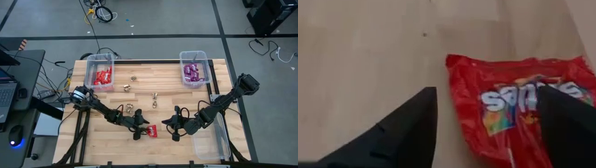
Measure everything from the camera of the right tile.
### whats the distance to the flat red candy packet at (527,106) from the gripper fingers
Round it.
approximately 1 in

